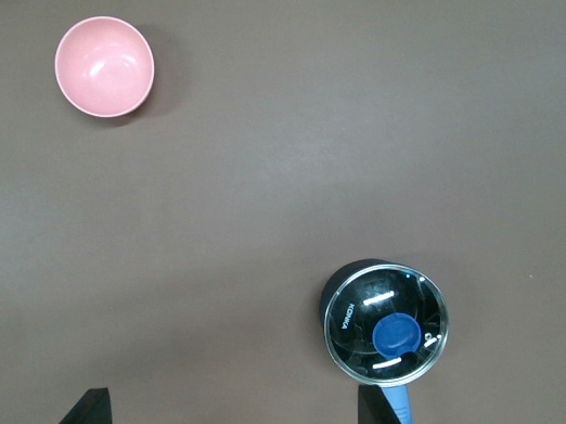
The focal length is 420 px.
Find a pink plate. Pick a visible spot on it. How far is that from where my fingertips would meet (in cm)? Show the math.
Where the fingertips would meet: pixel (235, 394), depth: about 16.4 cm
Pink plate: pixel (104, 61), depth: about 61.3 cm
Forward = object depth - fingertip depth = 61.3 - 16.4 = 44.9 cm
Right of the fingertips: about -22.2 cm
Down from the fingertips: about -32.5 cm
Straight-line distance = sqrt(forward^2 + right^2 + down^2) = sqrt(44.9^2 + (-22.2)^2 + (-32.5)^2) = 59.7 cm
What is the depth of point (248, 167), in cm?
64.1
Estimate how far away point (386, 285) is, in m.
0.572
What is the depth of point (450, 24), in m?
0.621
